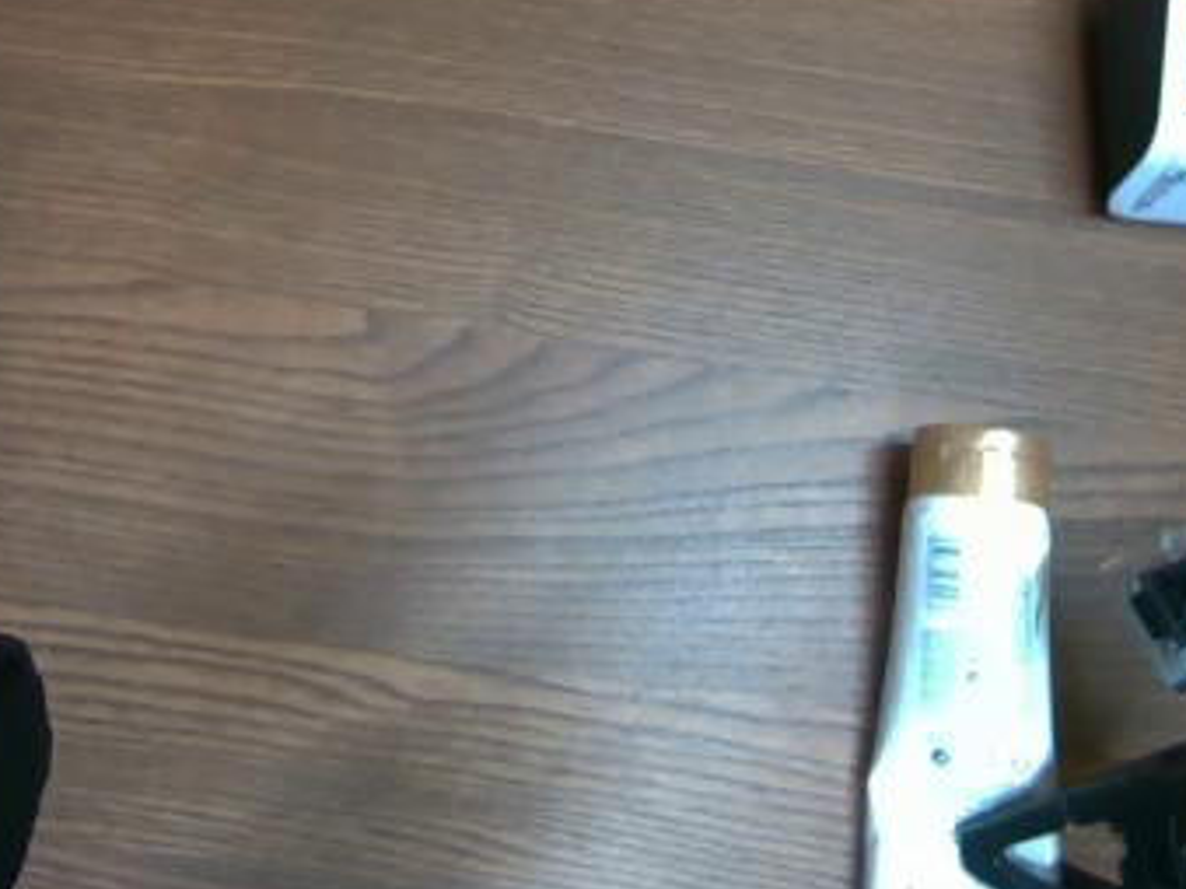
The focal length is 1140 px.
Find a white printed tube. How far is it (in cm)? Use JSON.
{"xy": [963, 733], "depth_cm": 38.3}
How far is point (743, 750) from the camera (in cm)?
40.2
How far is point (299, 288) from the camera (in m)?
0.434
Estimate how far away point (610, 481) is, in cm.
42.5
